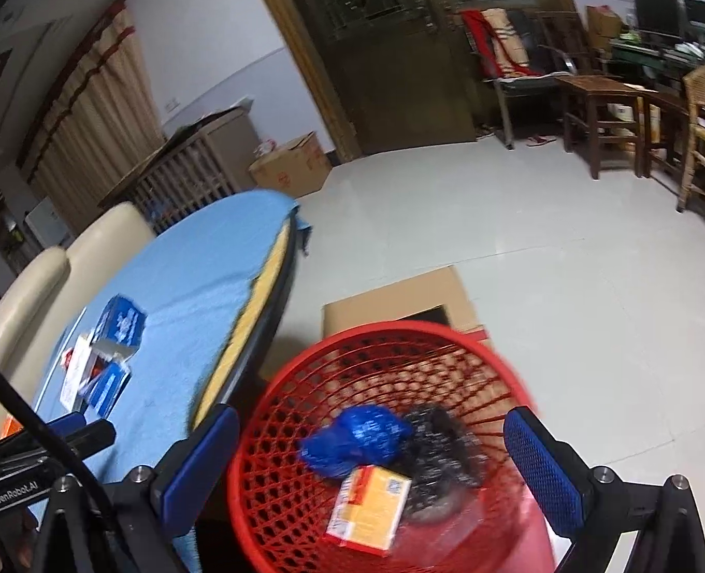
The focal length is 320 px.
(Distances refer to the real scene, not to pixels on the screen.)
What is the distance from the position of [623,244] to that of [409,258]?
894mm

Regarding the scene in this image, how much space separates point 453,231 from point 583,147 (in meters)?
1.210

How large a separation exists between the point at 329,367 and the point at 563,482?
25.5 centimetres

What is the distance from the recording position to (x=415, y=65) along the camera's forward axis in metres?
1.815

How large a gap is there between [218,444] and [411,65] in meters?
2.412

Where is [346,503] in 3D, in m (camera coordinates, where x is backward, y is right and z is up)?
(-0.233, -0.007, -0.190)

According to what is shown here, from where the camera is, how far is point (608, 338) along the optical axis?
0.684 metres

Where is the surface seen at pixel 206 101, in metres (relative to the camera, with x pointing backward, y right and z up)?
(-2.241, -1.289, 1.646)

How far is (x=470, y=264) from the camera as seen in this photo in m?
1.131

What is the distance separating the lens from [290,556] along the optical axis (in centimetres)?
17.9

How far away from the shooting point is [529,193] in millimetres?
1318

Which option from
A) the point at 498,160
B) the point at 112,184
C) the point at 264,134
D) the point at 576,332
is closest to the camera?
the point at 576,332

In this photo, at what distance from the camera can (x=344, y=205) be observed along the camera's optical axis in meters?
1.922

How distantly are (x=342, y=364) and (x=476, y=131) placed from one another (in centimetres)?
232.2

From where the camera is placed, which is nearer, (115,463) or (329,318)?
(115,463)

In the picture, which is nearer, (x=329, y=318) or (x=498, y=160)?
(x=329, y=318)

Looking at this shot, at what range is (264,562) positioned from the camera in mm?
154

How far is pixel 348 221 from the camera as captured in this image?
68.48 inches

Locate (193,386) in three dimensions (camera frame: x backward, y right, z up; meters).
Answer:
(-0.248, -0.142, -0.086)

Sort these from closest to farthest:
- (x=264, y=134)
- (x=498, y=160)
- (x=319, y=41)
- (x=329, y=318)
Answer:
(x=329, y=318) < (x=498, y=160) < (x=319, y=41) < (x=264, y=134)

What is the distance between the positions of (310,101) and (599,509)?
2704 millimetres

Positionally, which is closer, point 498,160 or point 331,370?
point 331,370

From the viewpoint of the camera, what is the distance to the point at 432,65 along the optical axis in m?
1.772
